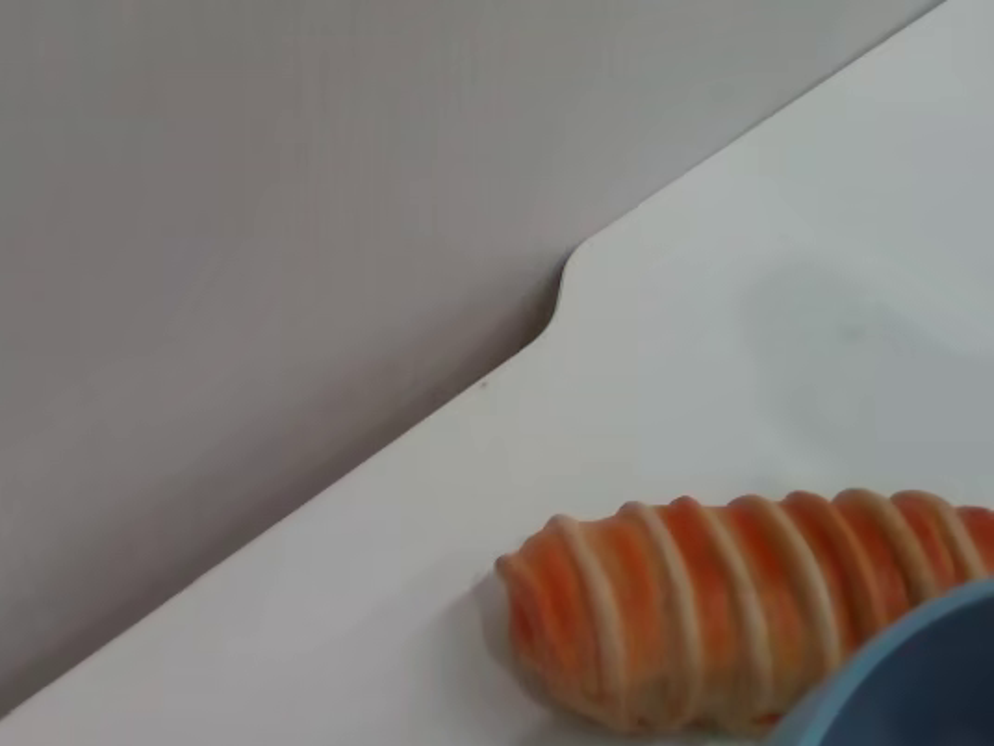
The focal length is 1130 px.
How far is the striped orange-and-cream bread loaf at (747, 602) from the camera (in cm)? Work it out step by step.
Real span ≈ 6.2 cm
Edge pixels: (743, 498), (754, 728)
Apparent span = sqrt((754 - 743)^2 + (728 - 498)^2) = 230 px
Depth = focal length * real span / apparent span = 1130 * 6.2 / 230 = 30.5 cm
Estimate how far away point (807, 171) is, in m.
0.48
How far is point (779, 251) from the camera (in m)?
0.44
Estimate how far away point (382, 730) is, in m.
0.30
